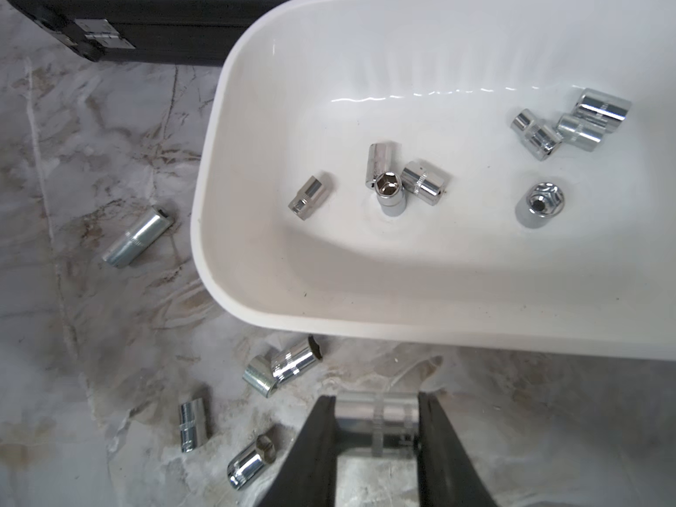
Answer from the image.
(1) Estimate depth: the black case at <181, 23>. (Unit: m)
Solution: Close to 0.207 m.
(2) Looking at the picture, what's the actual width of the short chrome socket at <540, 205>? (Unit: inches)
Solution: Around 0.7 in, I'd say.
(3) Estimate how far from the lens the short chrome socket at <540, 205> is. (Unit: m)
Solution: It's 0.163 m away.
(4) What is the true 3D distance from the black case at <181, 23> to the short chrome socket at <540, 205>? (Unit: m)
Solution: About 0.264 m.
